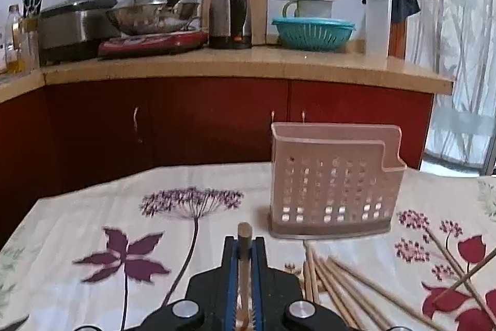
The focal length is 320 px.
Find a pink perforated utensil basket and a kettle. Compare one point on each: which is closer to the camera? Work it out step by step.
Pink perforated utensil basket: at (336, 177), depth ~ 38.2 cm
Kettle: at (229, 13), depth ~ 91.4 cm
Comparison: 38.2 < 91.4
Closer: pink perforated utensil basket
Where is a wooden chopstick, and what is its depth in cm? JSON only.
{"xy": [355, 274], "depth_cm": 35.4}
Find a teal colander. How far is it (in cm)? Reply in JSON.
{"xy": [321, 34], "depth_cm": 91.9}
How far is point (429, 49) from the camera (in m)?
1.265
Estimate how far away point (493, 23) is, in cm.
110.7
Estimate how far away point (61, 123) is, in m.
0.853
